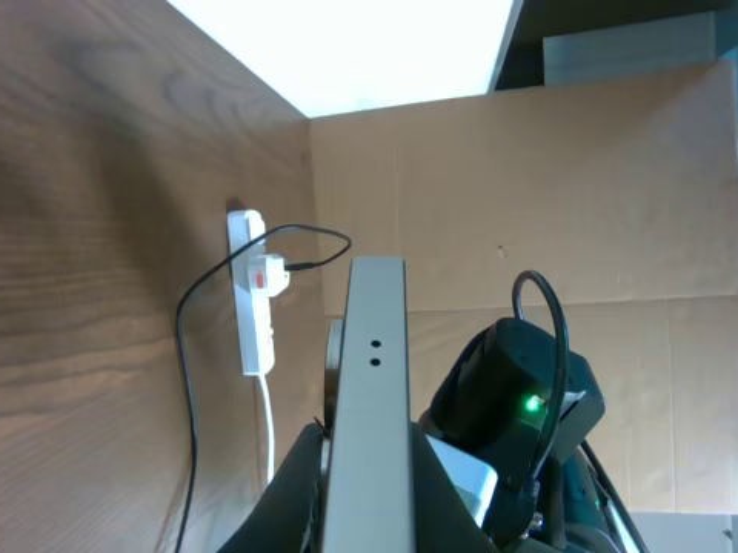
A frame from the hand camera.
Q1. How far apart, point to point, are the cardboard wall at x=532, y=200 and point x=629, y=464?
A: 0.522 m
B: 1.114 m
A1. A: 0.522 m

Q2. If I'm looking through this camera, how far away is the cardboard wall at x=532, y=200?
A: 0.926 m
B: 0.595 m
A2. A: 0.926 m

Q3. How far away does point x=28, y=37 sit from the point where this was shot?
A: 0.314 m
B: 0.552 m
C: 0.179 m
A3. A: 0.314 m

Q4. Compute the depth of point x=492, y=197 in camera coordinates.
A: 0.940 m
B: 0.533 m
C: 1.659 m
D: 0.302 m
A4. A: 0.940 m

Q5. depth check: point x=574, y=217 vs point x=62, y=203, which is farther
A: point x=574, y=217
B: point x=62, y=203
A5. A: point x=574, y=217

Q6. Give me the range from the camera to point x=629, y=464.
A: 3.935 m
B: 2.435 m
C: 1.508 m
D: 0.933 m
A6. D: 0.933 m

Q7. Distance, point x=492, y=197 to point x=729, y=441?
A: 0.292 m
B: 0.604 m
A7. B: 0.604 m

